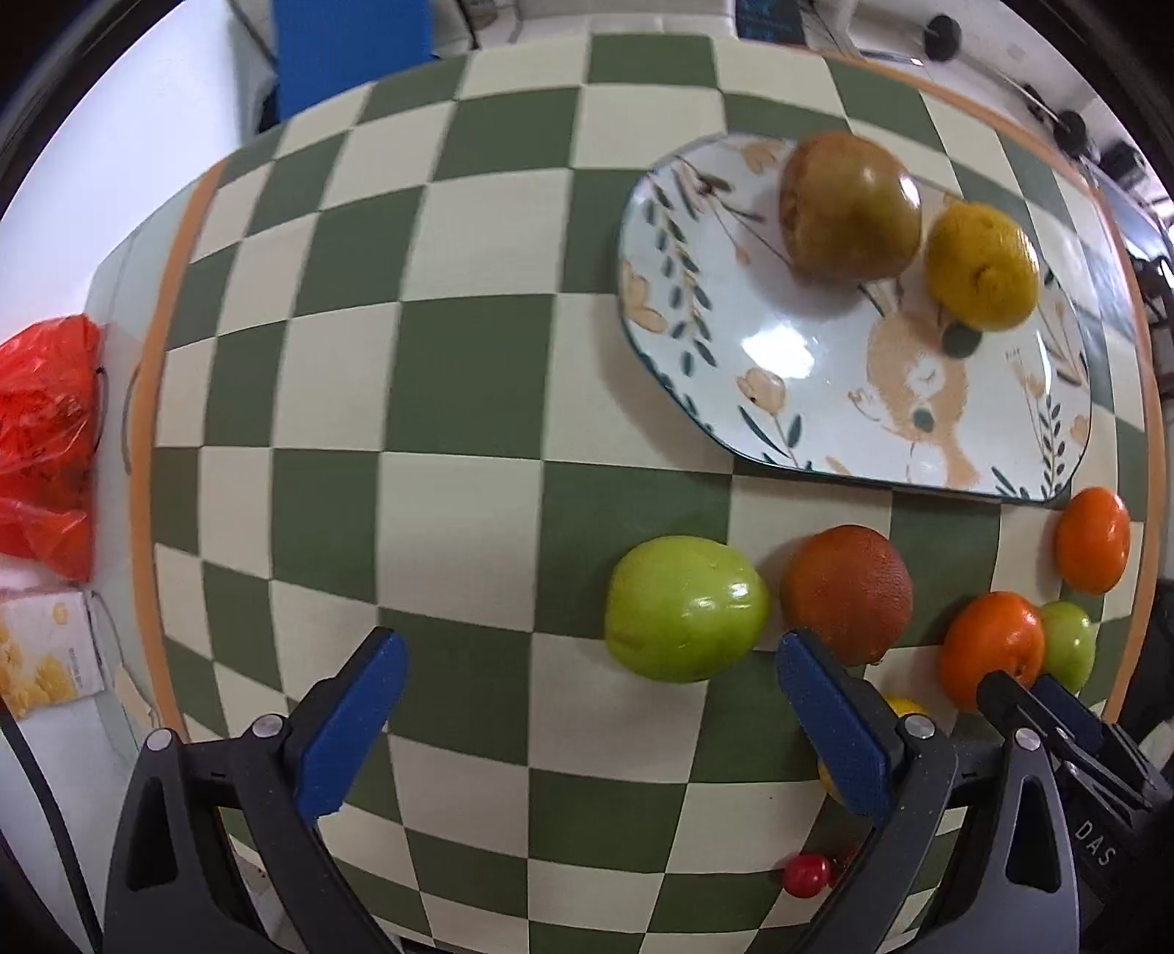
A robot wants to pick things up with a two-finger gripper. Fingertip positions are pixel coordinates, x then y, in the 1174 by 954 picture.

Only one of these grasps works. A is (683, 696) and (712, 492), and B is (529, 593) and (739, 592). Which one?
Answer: A

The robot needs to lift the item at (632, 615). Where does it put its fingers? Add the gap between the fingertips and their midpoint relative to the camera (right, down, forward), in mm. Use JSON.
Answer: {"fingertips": [[583, 636], [776, 558]], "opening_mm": 82, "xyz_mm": [35, 39, 169]}

